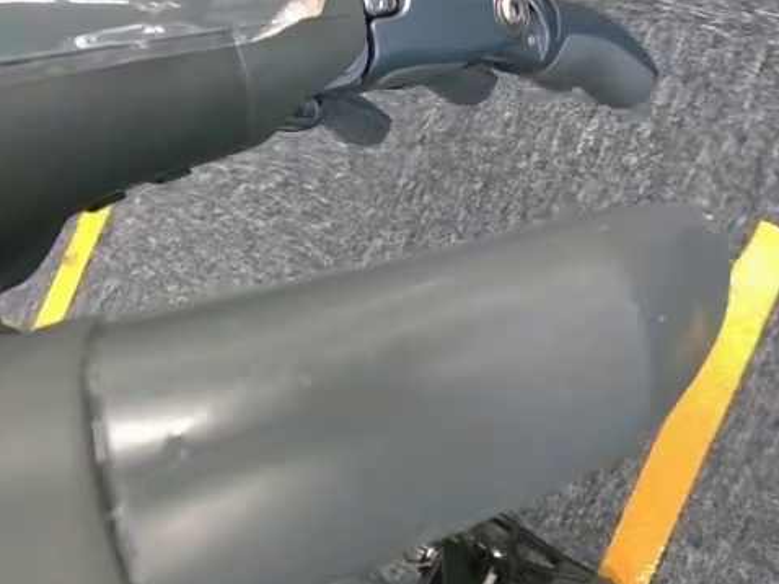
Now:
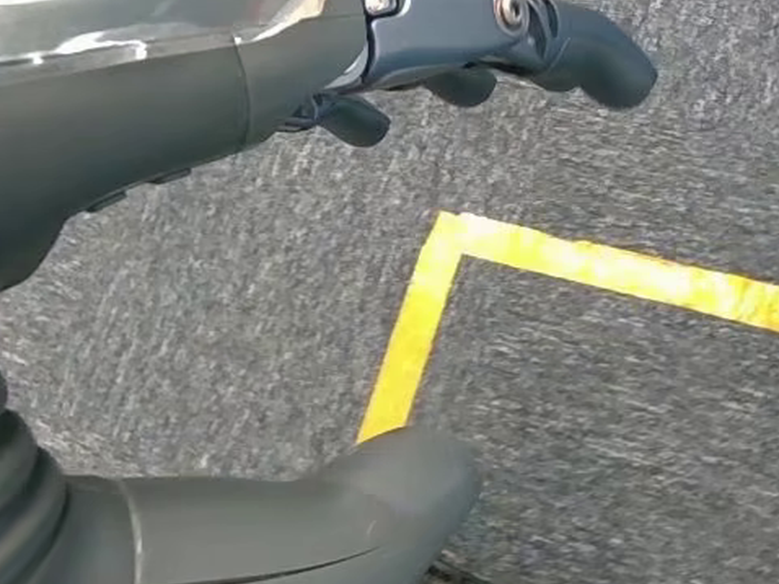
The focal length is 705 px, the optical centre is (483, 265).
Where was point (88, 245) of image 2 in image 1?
hidden
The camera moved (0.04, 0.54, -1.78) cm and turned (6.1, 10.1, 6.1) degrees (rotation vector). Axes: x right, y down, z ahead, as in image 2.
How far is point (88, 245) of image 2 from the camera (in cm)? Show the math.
In image 1: hidden, so can't triangulate
Depth by eye ≈ 45.2 cm
